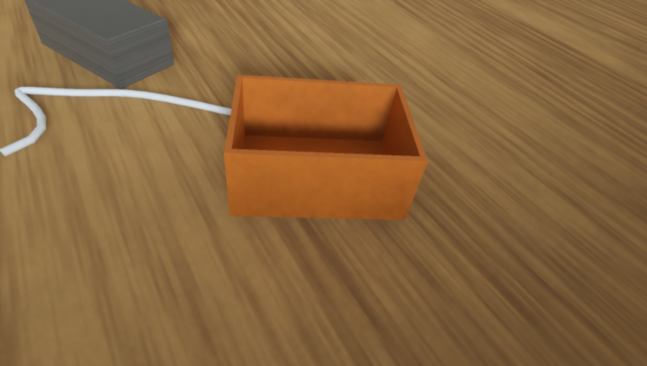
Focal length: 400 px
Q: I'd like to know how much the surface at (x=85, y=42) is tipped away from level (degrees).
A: 90
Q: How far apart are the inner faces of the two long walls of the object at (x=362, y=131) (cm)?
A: 7.1
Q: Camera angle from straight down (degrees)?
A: 45
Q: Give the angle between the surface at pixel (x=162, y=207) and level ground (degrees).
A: 0
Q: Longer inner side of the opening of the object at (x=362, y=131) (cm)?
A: 10.4
